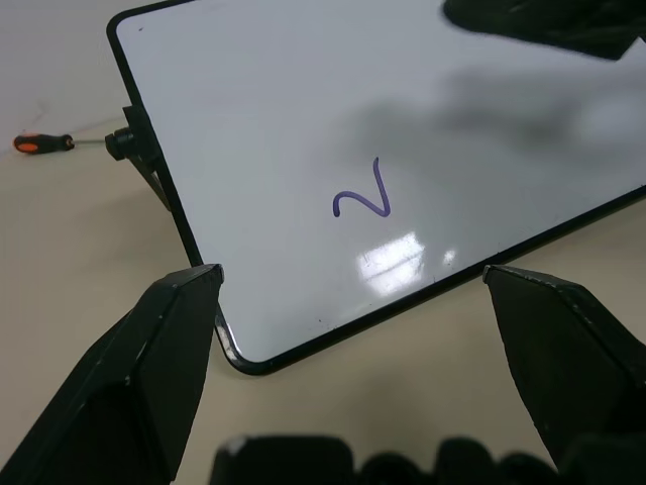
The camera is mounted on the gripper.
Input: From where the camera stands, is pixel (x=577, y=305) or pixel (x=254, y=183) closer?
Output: pixel (x=577, y=305)
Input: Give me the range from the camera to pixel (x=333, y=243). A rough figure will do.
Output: ~17 centimeters
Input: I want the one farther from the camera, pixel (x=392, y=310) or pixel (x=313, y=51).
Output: pixel (x=313, y=51)
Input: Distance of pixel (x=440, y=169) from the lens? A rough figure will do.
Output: ~19 centimeters
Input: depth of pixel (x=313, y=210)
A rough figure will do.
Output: ~17 centimeters
